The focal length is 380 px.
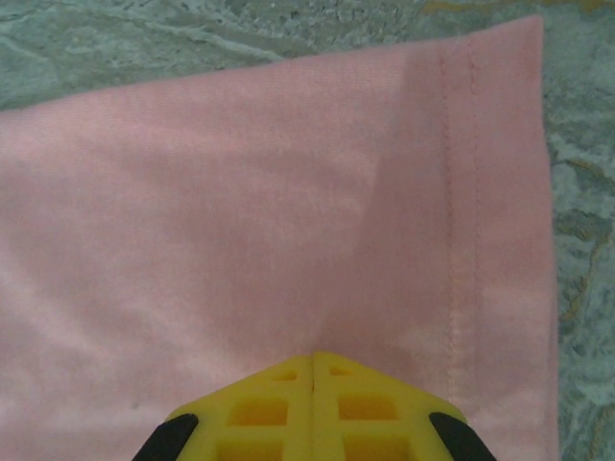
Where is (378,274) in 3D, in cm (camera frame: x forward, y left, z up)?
(9.4, -1.7, -1.1)

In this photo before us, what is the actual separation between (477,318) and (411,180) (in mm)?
38

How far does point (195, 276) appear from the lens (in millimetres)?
100

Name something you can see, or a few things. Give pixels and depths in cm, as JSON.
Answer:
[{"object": "pink cloth", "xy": [312, 279], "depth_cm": 9.7}, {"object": "stitched hem", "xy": [461, 191], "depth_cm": 9.0}]

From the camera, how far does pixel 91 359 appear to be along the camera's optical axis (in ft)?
0.35

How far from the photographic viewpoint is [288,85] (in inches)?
3.63

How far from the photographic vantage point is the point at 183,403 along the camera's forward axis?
10.5cm

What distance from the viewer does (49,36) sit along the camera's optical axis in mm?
99

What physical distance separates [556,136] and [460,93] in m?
0.02

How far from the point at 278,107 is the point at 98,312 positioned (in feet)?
0.25

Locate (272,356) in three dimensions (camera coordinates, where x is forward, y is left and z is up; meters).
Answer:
(0.100, 0.010, -0.034)

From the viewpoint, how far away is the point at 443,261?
3.62 inches

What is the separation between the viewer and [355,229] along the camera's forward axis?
0.308ft

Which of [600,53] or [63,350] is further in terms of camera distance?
[63,350]

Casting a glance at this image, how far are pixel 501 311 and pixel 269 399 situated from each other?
60mm

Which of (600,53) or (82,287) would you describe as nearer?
(600,53)

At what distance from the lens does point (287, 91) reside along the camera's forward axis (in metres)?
0.09
